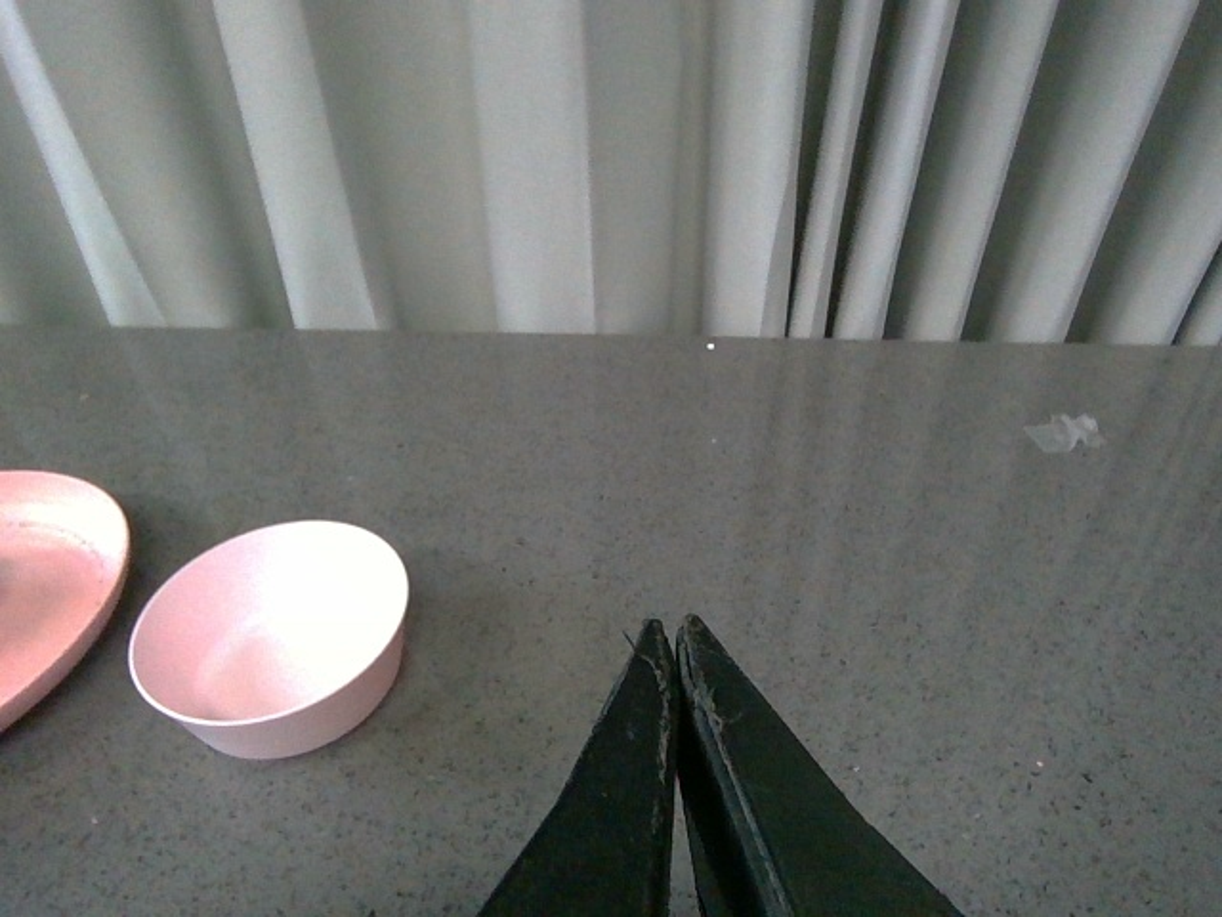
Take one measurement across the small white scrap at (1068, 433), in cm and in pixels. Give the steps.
Real size: about 5.3 cm
Edge pixels: (1026, 433), (1098, 433)
Size in the image = 1098 - 1026 = 72 px
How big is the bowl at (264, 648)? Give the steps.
Real size: about 11.8 cm
Edge pixels: (132, 639), (401, 639)
Size in the image = 401 - 132 = 269 px
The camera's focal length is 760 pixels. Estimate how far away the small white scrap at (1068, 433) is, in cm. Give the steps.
Depth = focal length * real size / size in the image = 760 * 5.3 / 72 = 55.9 cm
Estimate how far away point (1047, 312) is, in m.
0.63
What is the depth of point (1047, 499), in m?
0.48
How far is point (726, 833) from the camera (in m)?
0.07
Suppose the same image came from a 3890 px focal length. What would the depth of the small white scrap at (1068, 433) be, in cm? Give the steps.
Depth = focal length * real size / size in the image = 3890 * 5.3 / 72 = 286.3 cm
